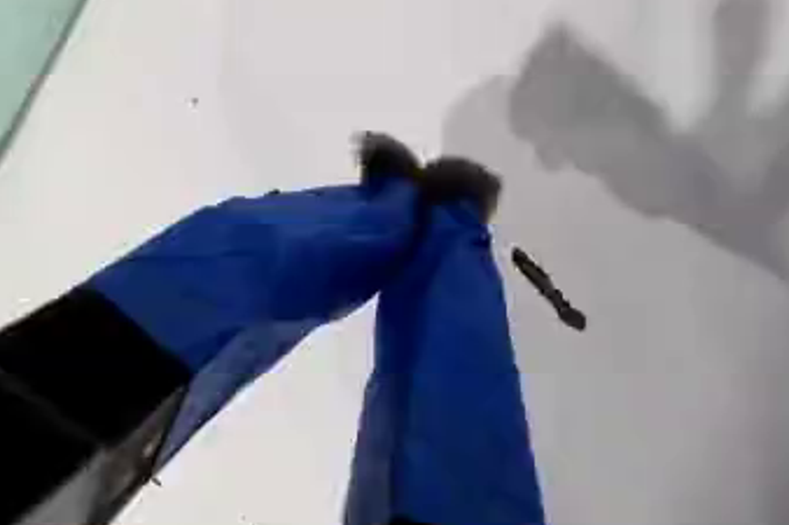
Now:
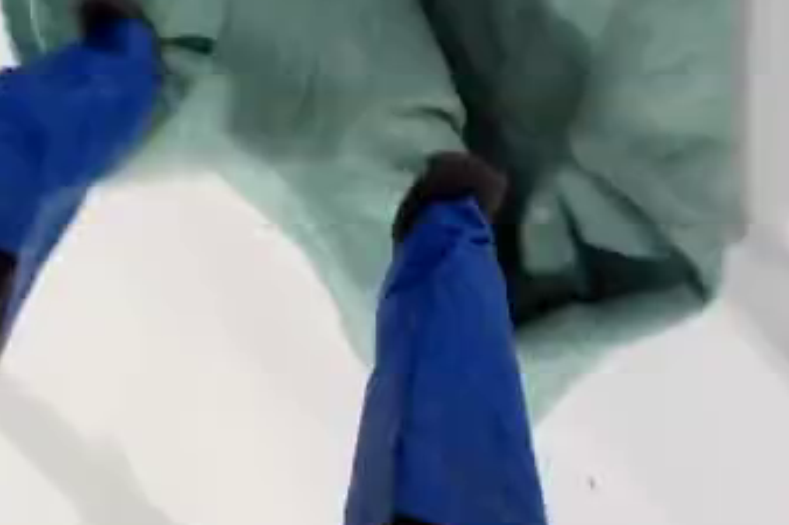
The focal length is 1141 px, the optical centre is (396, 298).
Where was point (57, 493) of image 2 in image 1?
out of view
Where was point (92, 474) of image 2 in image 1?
out of view
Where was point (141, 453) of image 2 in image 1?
out of view
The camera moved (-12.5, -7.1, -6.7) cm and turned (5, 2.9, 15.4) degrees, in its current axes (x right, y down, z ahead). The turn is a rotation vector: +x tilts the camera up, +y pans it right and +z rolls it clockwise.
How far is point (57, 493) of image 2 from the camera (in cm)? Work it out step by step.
Match in image 1: out of view, so can't triangulate
Estimated depth ≈ 45.6 cm
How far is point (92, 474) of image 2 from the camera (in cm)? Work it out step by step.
Match in image 1: out of view, so can't triangulate
Estimated depth ≈ 43.6 cm
